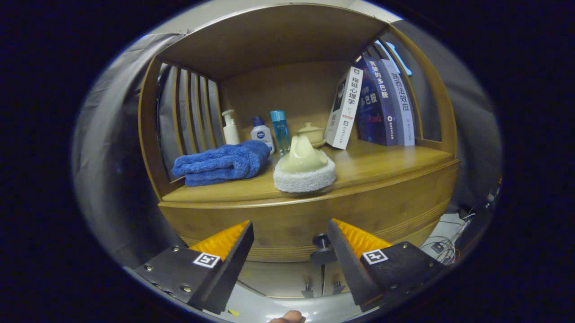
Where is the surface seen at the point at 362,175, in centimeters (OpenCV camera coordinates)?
(8.5, 1.1, 15.9)

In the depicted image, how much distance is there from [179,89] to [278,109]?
0.326m

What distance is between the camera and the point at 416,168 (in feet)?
0.478

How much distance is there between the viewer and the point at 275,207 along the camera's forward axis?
0.507ft

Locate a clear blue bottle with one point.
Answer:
(280, 130)

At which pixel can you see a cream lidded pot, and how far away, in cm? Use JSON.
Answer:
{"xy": [311, 133], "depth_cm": 36.9}

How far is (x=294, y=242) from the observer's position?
169 millimetres

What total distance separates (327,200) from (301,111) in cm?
39.8

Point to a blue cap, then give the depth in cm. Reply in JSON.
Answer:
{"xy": [258, 121], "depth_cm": 41.1}

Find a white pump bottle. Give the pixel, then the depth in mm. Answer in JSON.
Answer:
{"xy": [230, 128], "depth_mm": 409}

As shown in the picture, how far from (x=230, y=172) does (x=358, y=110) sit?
0.405 m

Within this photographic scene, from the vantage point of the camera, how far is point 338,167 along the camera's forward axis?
0.206m

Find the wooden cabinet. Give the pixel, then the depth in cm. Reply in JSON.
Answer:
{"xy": [314, 215], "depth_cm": 15.5}

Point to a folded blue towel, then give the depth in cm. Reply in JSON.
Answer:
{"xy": [222, 163], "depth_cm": 21.1}

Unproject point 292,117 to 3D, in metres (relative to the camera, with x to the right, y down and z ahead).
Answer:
(0.006, -0.190, 0.463)

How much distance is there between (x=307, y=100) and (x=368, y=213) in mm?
435

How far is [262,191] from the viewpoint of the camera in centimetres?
17.1

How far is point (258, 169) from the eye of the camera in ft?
0.747

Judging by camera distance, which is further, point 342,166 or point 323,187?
point 342,166

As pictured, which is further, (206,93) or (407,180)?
(206,93)

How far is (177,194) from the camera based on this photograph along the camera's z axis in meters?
0.200

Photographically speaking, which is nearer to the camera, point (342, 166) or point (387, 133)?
point (342, 166)

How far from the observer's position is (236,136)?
423mm
